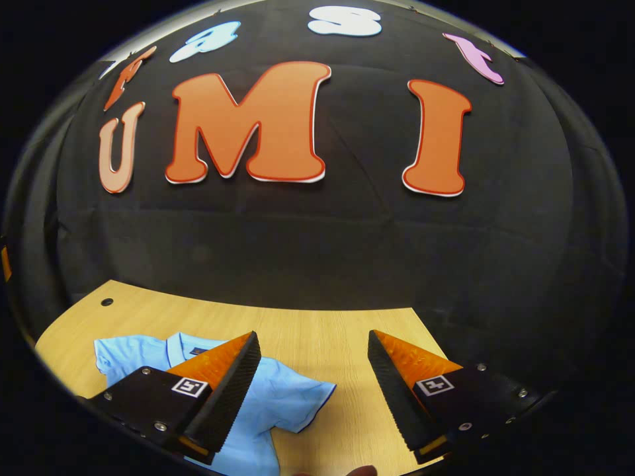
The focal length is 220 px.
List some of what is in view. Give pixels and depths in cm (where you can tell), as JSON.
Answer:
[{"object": "shirt", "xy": [276, 403]}, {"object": "table", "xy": [309, 327], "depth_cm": 46.0}]

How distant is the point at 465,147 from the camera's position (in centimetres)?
34.5

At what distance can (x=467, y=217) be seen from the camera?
0.41 meters

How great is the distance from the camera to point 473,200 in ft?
1.28

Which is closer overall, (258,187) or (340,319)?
(258,187)

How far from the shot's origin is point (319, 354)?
371mm

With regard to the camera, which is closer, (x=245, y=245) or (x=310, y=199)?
(x=310, y=199)

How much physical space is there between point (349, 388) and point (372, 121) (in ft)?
1.82

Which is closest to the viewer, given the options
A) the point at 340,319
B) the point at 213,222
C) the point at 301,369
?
the point at 301,369

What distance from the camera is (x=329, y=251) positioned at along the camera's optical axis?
461mm

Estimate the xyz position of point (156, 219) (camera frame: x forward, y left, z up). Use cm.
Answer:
(41.9, 40.3, 5.5)

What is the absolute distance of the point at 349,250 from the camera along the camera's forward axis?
1.511 feet

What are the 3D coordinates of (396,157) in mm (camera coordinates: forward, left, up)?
(365, -154, 177)

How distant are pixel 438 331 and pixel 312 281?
471mm

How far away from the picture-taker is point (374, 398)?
24.9cm

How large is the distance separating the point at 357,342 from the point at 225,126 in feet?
1.91

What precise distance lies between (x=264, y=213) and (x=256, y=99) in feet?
0.88

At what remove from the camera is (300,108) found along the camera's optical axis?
1.072ft
